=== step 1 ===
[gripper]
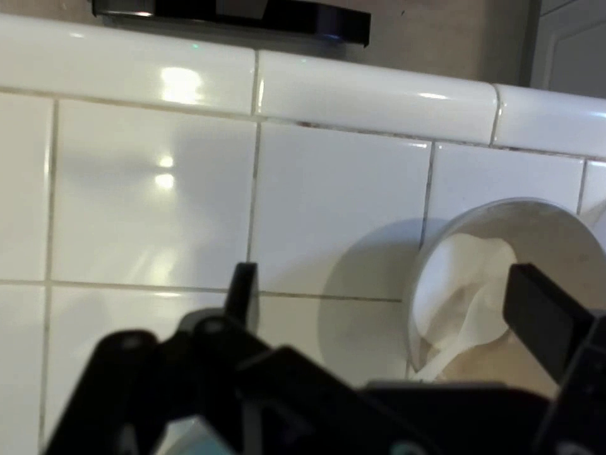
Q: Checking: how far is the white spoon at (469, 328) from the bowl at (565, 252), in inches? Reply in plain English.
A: A string stretched from the white spoon at (469, 328) to the bowl at (565, 252) would measure 2.8 inches.
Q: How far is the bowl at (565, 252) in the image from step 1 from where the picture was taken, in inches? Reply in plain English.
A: The distance from the camera to the bowl at (565, 252) in the image from step 1 is 10.6 inches.
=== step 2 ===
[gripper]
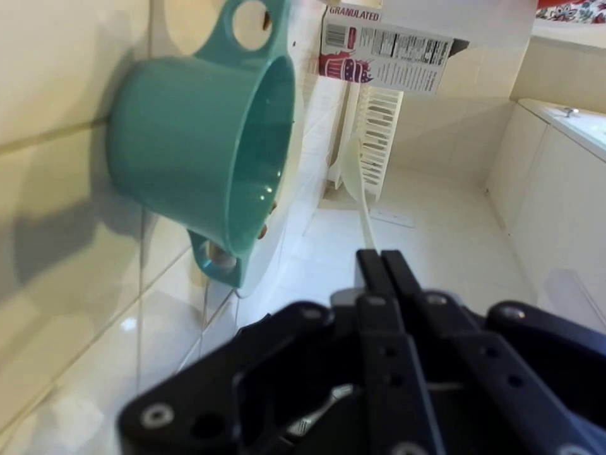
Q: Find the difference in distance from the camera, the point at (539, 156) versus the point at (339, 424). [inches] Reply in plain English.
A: The difference in camera distance, the point at (539, 156) minus the point at (339, 424), is 41.3 inches.
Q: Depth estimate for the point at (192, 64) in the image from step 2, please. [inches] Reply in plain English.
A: The point at (192, 64) in the image from step 2 has a depth from the camera of 7.8 inches.
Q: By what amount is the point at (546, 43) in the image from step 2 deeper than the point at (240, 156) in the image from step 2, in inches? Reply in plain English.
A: Compared with the point at (240, 156) in the image from step 2, the point at (546, 43) in the image from step 2 is farther from the lens by 44.5 inches.
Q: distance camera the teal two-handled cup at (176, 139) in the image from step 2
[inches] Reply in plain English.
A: Seen from the camera, the teal two-handled cup at (176, 139) in the image from step 2 lies at a depth of 7.1 inches.
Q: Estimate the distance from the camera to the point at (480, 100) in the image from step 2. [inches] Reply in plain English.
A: The camera depth at the point at (480, 100) in the image from step 2 is 58.7 inches.
